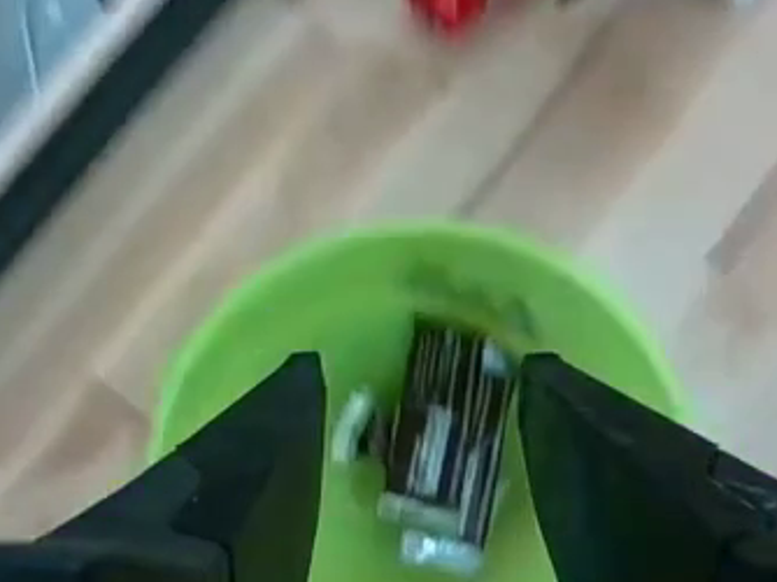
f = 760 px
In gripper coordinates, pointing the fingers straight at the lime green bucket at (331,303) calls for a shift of 19 mm to the left and 47 mm down.
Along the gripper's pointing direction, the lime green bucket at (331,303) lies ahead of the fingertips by 137 mm.
